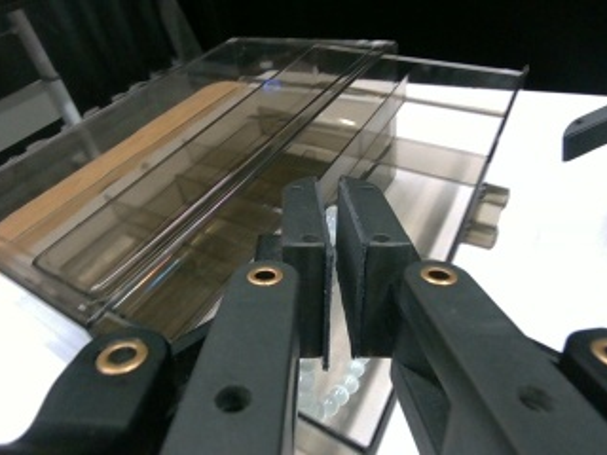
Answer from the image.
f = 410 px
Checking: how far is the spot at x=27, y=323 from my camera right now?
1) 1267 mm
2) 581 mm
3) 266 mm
3)
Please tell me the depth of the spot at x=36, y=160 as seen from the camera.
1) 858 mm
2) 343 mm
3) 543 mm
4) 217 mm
4)
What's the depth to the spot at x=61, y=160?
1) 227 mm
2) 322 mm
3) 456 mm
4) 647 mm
1)
